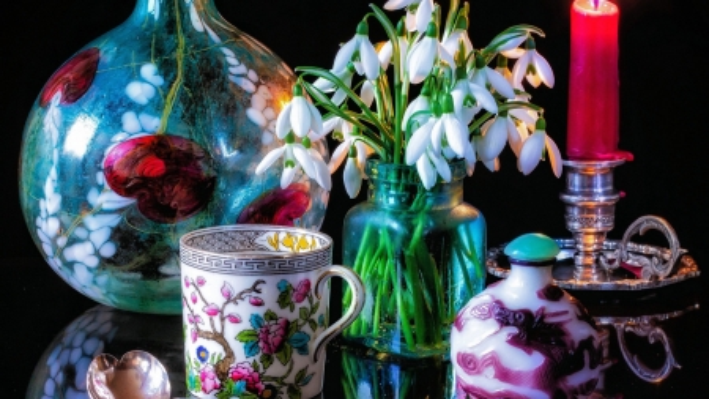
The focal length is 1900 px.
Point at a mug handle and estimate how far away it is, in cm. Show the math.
Pixel: (350, 309)
Endpoints: (315, 361), (348, 268)
Size in pixels = √((348 - 315)² + (361 - 268)²) = 99 px
True size ≈ 4.7 cm
Depth = focal length · true size / size in pixels = 1900 · 4.7 / 99 = 90.2 cm
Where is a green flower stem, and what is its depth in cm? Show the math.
Pixel: (345, 90)
Endpoints: (298, 67), (389, 131)
Size in pixels = √((389 - 298)² + (131 - 67)²) = 111 px
True size ≈ 5.6 cm
Depth = focal length · true size / size in pixels = 1900 · 5.6 / 111 = 95.9 cm
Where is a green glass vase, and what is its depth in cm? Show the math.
Pixel: (413, 261)
Endpoints: (405, 357), (415, 169)
Size in pixels = √((415 - 405)² + (357 - 169)²) = 188 px
True size ≈ 9.5 cm
Depth = focal length · true size / size in pixels = 1900 · 9.5 / 188 = 96.0 cm
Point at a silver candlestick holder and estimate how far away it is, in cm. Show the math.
Pixel: (597, 248)
Endpoints: (492, 248), (695, 276)
Size in pixels = √((695 - 492)² + (276 - 248)²) = 205 px
True size ≈ 11.8 cm
Depth = focal length · true size / size in pixels = 1900 · 11.8 / 205 = 109.4 cm
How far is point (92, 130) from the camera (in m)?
0.985
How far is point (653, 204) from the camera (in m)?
1.292
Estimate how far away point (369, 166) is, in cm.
95.4
